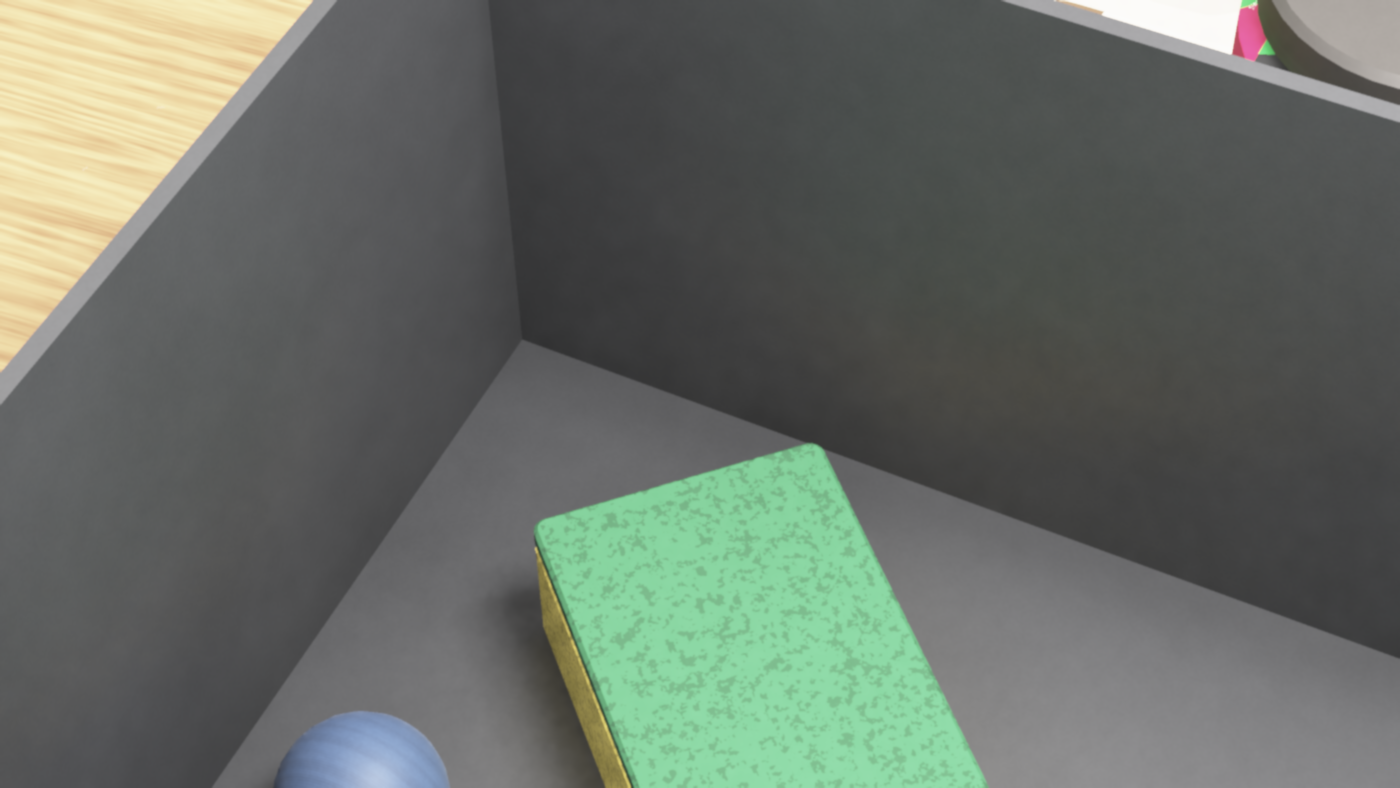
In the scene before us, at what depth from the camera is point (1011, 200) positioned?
61.7 centimetres

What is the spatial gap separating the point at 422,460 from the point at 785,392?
9.3cm

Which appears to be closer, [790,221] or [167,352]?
[167,352]

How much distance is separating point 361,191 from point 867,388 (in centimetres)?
14.2

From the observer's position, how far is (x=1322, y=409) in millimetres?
620

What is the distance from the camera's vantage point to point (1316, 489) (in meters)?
0.640

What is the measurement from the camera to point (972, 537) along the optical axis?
2.283 feet

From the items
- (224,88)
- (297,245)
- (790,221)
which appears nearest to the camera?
(297,245)

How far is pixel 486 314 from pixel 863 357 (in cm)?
10.0

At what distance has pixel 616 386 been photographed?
0.729 meters

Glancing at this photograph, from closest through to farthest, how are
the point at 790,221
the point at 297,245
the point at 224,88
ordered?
the point at 297,245 → the point at 790,221 → the point at 224,88

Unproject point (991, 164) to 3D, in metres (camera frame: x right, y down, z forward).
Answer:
(0.064, -0.050, 0.612)

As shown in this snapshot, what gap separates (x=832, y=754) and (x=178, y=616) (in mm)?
145

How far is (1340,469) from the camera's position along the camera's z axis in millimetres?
632

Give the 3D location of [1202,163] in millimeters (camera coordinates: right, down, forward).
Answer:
(105, -48, 583)

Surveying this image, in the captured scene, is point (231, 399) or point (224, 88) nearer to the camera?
point (231, 399)

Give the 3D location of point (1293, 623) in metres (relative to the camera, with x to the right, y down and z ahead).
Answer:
(0.144, 0.056, 0.678)

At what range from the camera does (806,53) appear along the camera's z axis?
61.3 cm

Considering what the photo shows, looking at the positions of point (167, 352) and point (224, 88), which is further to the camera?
point (224, 88)

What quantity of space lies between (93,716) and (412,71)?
157 mm

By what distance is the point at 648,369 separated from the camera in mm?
724

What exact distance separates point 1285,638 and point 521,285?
0.695 feet

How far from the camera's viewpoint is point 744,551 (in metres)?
0.644
